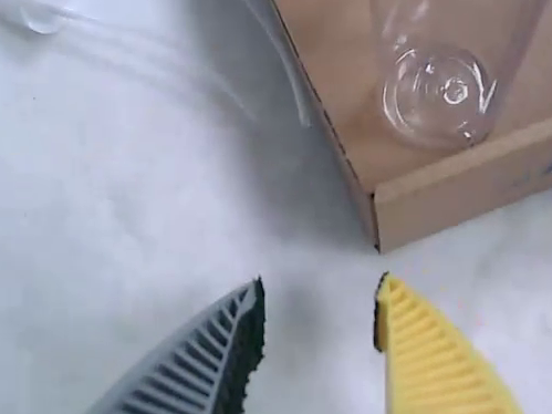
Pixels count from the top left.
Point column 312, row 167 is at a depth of 7.0 inches.
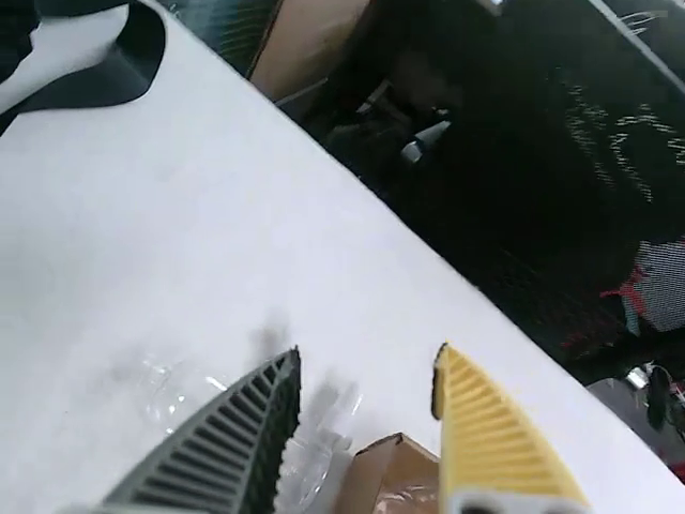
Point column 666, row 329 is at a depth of 25.1 inches.
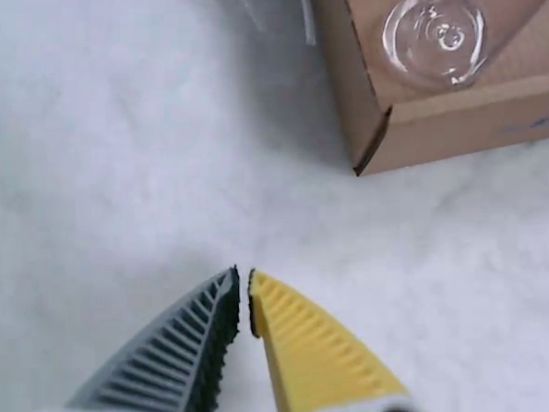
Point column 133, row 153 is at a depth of 6.2 inches.
